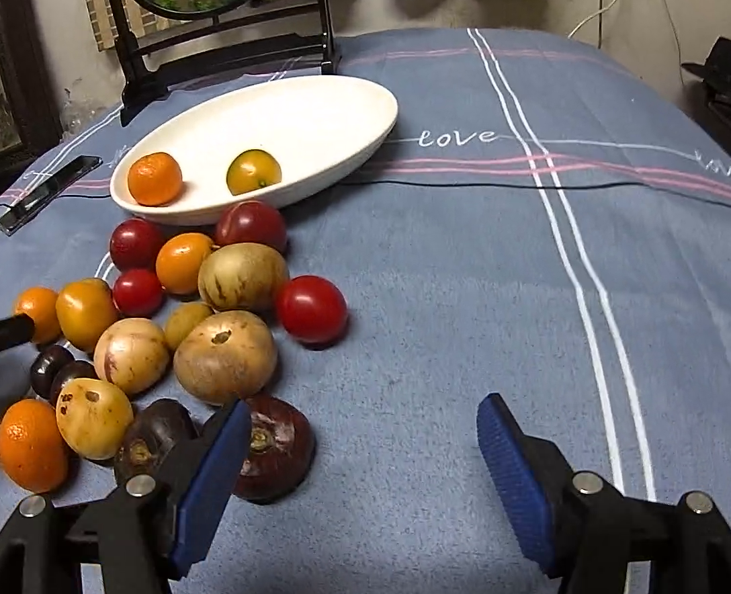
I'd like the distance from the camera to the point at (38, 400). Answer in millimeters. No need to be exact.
around 145 mm
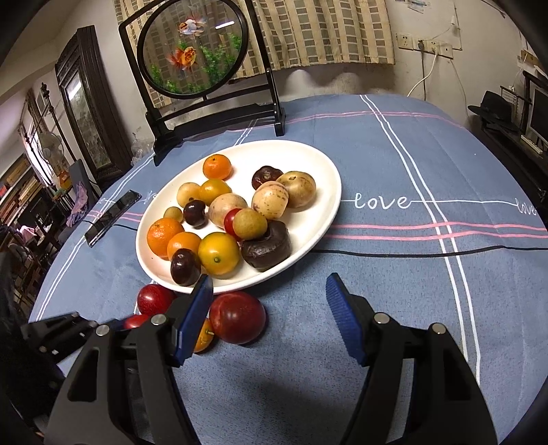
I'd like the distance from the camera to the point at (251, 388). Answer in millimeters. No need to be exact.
around 116 mm
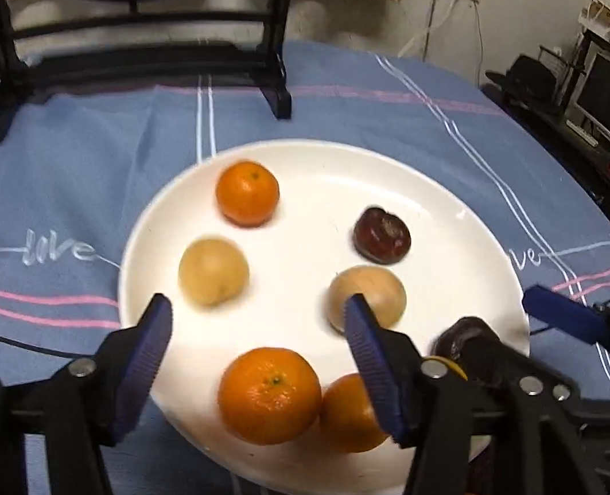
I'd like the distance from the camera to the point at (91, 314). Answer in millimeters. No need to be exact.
around 167 mm
